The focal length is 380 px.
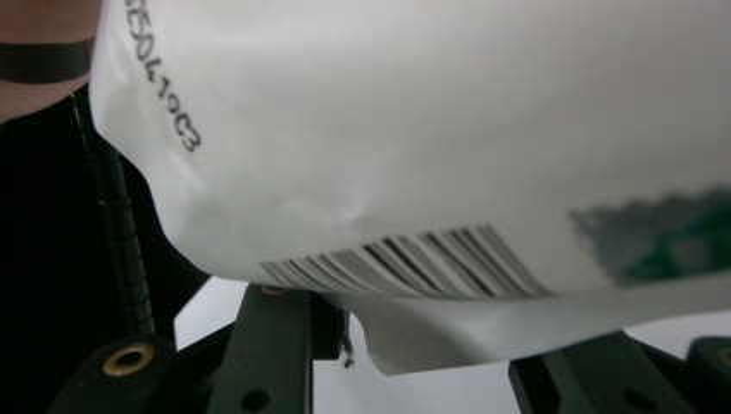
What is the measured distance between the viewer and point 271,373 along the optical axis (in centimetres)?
5.8

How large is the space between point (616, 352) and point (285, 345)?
5.4 centimetres

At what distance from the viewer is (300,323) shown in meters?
0.069

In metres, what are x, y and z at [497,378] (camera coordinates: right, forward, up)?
(0.052, 0.146, -0.067)

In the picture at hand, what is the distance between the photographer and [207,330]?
33.8cm

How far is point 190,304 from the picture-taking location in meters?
0.406

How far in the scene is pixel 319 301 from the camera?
8.1 centimetres

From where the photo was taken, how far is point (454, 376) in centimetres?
15.8

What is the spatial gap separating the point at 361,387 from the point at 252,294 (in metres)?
0.132

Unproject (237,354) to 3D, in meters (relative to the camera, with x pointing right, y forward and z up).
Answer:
(-0.021, 0.061, -0.024)

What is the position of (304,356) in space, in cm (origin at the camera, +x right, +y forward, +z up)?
(-1.0, 6.2, -2.5)

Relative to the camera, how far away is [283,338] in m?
0.065

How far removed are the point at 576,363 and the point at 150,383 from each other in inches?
2.60

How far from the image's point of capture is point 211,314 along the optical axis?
355 mm

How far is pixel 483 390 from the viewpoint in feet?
0.479

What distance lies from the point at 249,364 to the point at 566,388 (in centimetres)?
4.9
